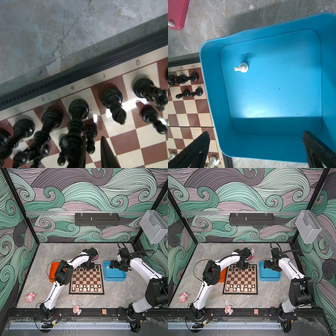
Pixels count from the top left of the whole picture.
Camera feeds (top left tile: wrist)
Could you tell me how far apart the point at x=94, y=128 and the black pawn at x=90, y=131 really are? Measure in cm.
approximately 0.5 centimeters
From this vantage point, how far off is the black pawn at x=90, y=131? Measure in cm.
approximately 9.8 centimeters
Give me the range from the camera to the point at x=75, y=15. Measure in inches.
approximately 3.4 inches
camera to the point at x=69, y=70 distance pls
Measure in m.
approximately 0.088 meters
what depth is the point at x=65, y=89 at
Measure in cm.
approximately 9.1 centimeters
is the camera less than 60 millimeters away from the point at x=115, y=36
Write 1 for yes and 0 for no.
0
